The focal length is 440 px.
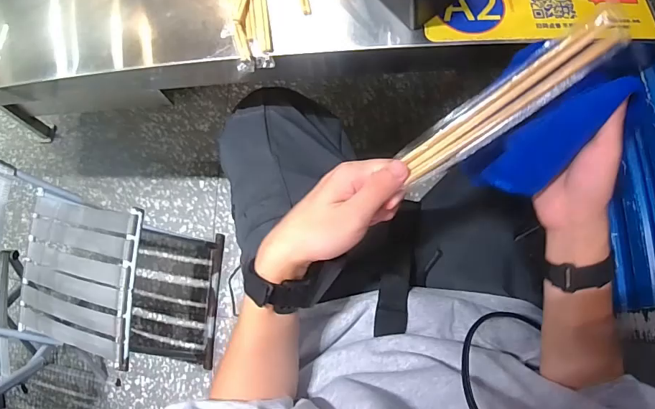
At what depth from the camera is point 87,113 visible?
138.8cm

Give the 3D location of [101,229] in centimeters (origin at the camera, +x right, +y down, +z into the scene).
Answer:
(-43.5, 6.6, 77.2)

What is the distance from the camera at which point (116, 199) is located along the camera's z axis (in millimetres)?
1261

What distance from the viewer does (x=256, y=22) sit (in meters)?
0.486

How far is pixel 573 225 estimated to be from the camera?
0.322 meters

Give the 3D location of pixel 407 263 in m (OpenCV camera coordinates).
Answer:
(0.092, 0.071, 0.511)

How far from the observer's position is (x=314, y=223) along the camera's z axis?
346mm

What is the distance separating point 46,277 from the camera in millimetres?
768

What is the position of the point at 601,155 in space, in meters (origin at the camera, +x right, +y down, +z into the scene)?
(0.206, -0.029, 0.287)

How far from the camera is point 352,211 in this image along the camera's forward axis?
33.4 centimetres

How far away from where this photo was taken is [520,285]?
0.499 meters

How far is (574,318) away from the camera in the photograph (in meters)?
0.343
